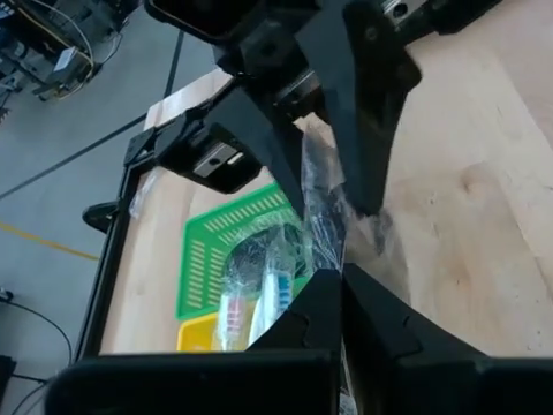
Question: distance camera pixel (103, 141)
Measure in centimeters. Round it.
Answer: About 295 cm.

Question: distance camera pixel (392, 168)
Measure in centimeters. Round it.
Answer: About 37 cm.

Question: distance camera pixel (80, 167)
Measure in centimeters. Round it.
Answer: About 294 cm.

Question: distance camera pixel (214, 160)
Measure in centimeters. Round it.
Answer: About 21 cm.

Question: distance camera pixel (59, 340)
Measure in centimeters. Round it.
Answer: About 202 cm.

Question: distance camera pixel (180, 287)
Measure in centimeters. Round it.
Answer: About 37 cm.

